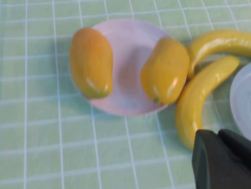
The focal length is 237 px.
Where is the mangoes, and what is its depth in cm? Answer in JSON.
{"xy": [91, 60], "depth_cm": 32.8}
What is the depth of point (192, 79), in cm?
36.7
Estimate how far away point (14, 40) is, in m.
0.409
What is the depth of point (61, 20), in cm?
43.5
